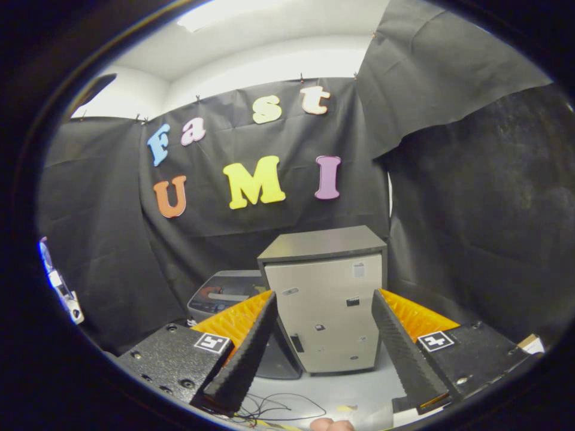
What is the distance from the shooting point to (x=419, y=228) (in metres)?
0.75

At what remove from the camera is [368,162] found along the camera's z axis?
0.89 meters

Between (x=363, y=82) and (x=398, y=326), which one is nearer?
(x=398, y=326)

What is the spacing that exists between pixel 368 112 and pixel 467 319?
1.26 metres

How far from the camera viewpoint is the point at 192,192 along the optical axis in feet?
3.38

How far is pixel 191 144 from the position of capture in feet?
3.25

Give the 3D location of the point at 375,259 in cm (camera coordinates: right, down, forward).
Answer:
(22.6, 13.4, 45.8)

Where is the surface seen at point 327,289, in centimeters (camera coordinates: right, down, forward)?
(10.1, 22.9, 47.6)

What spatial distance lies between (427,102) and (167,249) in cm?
155.8

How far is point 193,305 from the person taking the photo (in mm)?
665

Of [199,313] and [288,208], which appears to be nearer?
[199,313]

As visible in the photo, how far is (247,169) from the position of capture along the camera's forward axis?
0.98m

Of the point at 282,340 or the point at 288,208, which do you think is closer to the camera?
the point at 282,340

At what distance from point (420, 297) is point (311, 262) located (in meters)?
0.73

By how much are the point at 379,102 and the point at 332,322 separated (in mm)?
1121

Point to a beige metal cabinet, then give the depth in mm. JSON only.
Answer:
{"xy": [326, 311], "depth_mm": 481}

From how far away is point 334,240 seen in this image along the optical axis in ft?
2.00

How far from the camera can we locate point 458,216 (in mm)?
470
